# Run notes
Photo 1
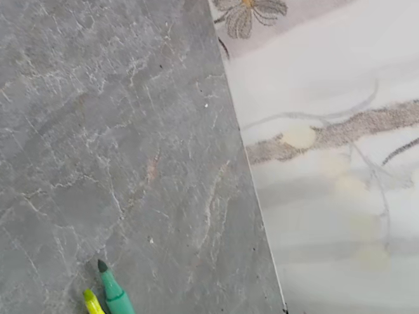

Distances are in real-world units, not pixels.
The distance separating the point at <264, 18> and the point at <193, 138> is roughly 28cm.
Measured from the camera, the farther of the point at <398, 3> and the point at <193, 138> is the point at <398, 3>.
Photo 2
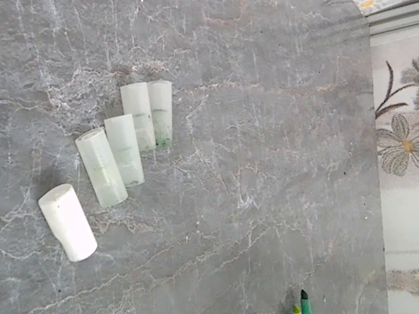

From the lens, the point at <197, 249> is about 29cm away.
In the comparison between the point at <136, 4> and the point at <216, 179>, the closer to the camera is the point at <136, 4>.
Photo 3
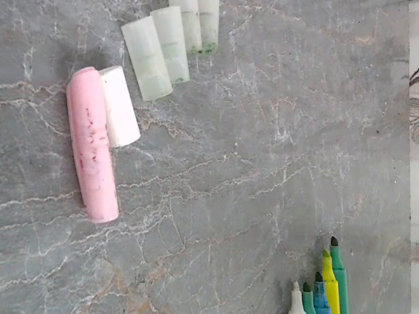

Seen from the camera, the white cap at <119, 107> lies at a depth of 18cm.
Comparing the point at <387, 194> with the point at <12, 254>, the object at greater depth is the point at <387, 194>.
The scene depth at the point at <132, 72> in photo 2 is 25cm.
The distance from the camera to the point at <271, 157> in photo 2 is 41cm.
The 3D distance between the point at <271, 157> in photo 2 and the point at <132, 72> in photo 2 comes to 19cm.
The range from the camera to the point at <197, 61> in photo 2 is 31cm.
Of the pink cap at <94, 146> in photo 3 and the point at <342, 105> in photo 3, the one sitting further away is the point at <342, 105> in photo 3.
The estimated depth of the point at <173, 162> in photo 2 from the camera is 28cm.
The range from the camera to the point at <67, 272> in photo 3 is 17cm.
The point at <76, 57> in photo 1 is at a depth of 30cm.
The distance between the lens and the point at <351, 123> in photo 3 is 49cm.
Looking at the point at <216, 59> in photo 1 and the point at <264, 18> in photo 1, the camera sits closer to the point at <216, 59> in photo 1.
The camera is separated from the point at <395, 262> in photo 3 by 63cm.
